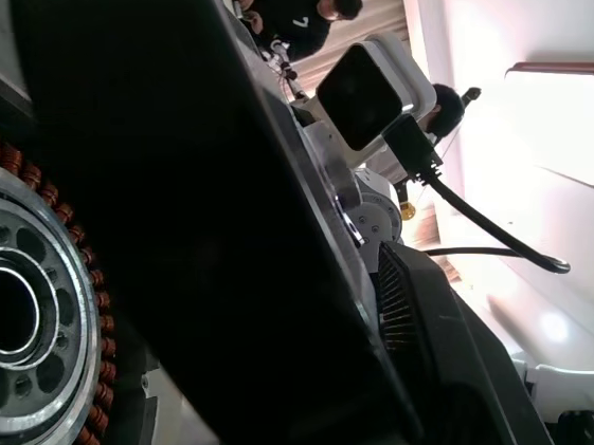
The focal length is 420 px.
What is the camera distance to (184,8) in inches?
2.42

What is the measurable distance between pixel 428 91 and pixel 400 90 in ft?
0.047

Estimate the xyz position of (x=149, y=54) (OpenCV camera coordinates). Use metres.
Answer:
(-0.022, -0.025, 0.062)

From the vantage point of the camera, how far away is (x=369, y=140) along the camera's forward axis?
20.2 cm

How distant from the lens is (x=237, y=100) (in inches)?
2.49

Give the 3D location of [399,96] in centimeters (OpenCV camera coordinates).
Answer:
(4.6, -5.7, 18.6)

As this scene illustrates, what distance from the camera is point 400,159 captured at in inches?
8.51

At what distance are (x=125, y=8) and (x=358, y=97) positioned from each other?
15.0 cm

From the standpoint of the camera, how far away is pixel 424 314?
6.6cm

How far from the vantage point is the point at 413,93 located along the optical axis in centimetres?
19.0

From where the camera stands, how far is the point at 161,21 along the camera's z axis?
0.061 meters

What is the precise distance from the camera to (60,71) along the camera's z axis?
6.4 cm

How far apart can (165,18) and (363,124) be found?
5.90 inches

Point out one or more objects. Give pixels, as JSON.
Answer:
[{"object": "person", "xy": [290, 6]}]
